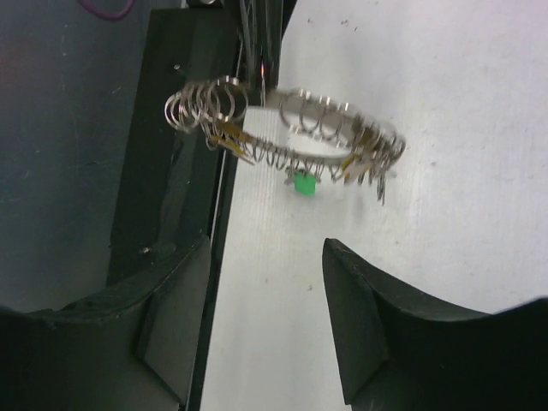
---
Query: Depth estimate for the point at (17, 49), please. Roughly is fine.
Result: 514 mm.
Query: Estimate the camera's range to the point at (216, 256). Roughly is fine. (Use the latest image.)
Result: It's 405 mm away.
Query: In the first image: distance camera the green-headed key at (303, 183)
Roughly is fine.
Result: Somewhere near 383 mm.
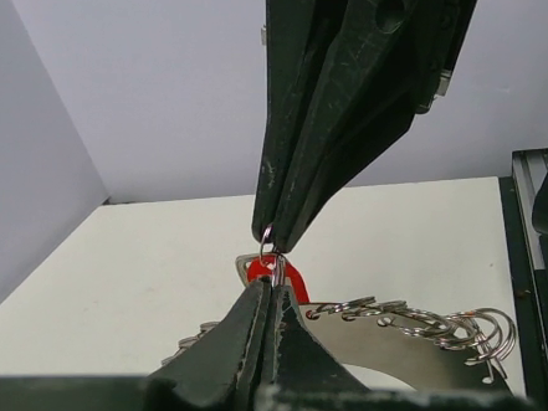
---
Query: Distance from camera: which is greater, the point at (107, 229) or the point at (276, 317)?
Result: The point at (107, 229).
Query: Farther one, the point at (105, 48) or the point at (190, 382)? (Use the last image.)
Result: It would be the point at (105, 48).
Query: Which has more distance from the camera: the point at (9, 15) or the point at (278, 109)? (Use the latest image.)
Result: The point at (9, 15) is the more distant one.
